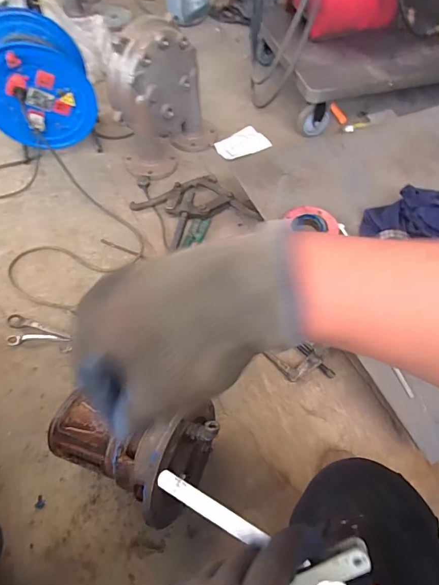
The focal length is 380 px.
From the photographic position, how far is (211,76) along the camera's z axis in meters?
1.659

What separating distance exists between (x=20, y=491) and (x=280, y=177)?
102.9 centimetres

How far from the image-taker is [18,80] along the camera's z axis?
114.3 cm

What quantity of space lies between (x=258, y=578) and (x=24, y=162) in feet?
4.652

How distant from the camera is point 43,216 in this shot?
1.212 metres

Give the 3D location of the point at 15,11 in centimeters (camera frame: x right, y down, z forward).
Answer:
(-53.9, -74.7, 116.7)

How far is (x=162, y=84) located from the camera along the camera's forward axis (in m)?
1.166

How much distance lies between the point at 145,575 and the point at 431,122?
1515 millimetres

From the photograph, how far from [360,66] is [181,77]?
590 mm

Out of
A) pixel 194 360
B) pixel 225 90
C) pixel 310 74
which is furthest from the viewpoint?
pixel 225 90

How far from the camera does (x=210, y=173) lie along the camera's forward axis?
131.6cm

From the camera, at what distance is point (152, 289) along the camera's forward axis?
19.2cm

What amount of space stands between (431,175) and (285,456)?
955mm

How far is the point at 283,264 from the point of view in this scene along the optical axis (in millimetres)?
166

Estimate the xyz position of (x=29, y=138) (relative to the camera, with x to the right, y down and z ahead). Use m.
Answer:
(-0.554, -0.448, 1.247)

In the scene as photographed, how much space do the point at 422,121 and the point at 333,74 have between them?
1.116 ft

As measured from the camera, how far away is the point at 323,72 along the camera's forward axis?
1294 millimetres

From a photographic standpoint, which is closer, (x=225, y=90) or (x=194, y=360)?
(x=194, y=360)

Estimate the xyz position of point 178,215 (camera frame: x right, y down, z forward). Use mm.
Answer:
(-114, -225, 1186)

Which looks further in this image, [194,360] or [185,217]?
[185,217]

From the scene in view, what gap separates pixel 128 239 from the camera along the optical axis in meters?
1.173

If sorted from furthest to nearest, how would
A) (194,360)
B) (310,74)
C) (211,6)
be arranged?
(211,6), (310,74), (194,360)

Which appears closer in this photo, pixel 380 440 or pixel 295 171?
pixel 380 440
